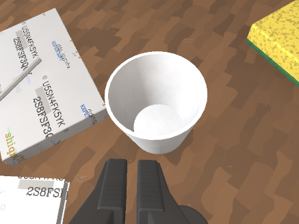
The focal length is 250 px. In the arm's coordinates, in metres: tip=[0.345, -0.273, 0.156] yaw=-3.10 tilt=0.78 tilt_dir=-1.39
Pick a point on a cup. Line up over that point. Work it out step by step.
Cup: at (156, 99)
Where the gripper would land if lowered vertically: (150, 209)
Error right in the picture ≈ 0.009 m
Error up in the picture ≈ 0.110 m
Picture right, in the arm's axes = (cos(yaw), sin(yaw)) = (cos(-3.10), sin(-3.10)) = (-0.999, -0.042)
Picture up, in the arm's axes = (-sin(yaw), cos(yaw)) = (0.042, -0.999)
Move = error right × picture right + error up × picture up = 0.009 × (-0.999, -0.042) + 0.110 × (0.042, -0.999) = (-0.004, -0.110) m
Target = tip + move = (0.345, -0.273) + (-0.004, -0.110) = (0.341, -0.383) m
Length of the move = √((-0.004)² + (-0.110)²) = 0.110 m
Lined up already (within 0.02 m)? 0.110 ≥ 0.02, so no
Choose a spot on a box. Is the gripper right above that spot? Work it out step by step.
Box: at (44, 92)
Where the gripper would land if lowered vertically: (150, 209)
Error right in the picture ≈ -0.121 m
Error up in the picture ≈ 0.119 m
Picture right, in the arm's axes = (cos(yaw), sin(yaw)) = (cos(-3.10), sin(-3.10)) = (-0.999, -0.042)
Picture up, in the arm's axes = (-sin(yaw), cos(yaw)) = (0.042, -0.999)
Move = error right × picture right + error up × picture up = -0.121 × (-0.999, -0.042) + 0.119 × (0.042, -0.999) = (0.126, -0.114) m
Target = tip + move = (0.345, -0.273) + (0.126, -0.114) = (0.471, -0.387) m
Length of the move = √(0.126² + (-0.114)²) = 0.170 m
Lined up (within 0.02 m)? 0.170 ≥ 0.02, so no
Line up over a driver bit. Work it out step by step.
Driver bit: at (16, 81)
Where the gripper would land if lowered vertically: (150, 209)
Error right in the picture ≈ -0.157 m
Error up in the picture ≈ 0.134 m
Picture right, in the arm's axes = (cos(yaw), sin(yaw)) = (cos(-3.10), sin(-3.10)) = (-0.999, -0.042)
Picture up, in the arm's axes = (-sin(yaw), cos(yaw)) = (0.042, -0.999)
Move = error right × picture right + error up × picture up = -0.157 × (-0.999, -0.042) + 0.134 × (0.042, -0.999) = (0.162, -0.127) m
Target = tip + move = (0.345, -0.273) + (0.162, -0.127) = (0.507, -0.400) m
Length of the move = √(0.162² + (-0.127)²) = 0.206 m
Lined up already (within 0.02 m)? 0.206 ≥ 0.02, so no
